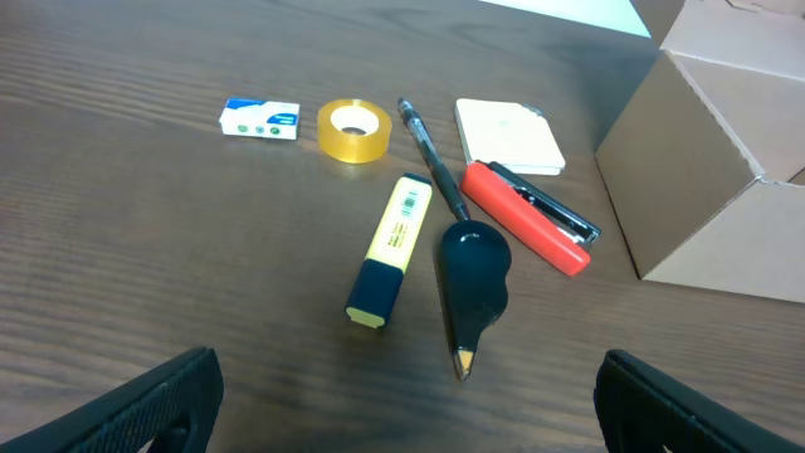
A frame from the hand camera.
If this photo were printed on thin paper and viewed through the back against a light, would the red-and-black stapler appear to the right or left of the yellow tape roll? Answer: left
If the camera image were flipped horizontally, on which side of the yellow tape roll would the red-and-black stapler appear, right or left? Answer: left
